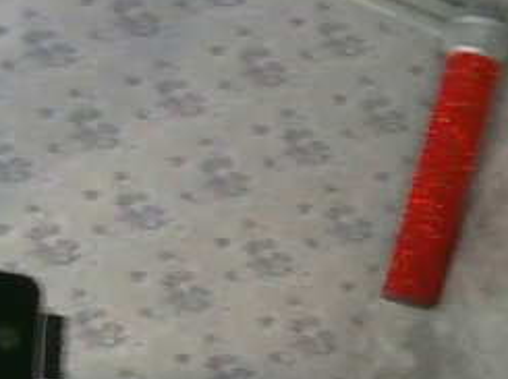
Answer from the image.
1. is the red glittery tube at pixel (x=446, y=164) thinner than 60mm across
Reply YES or NO.
YES.
2. Let me know the length of the red glittery tube at pixel (x=446, y=164). Roughly is fine.
210mm.
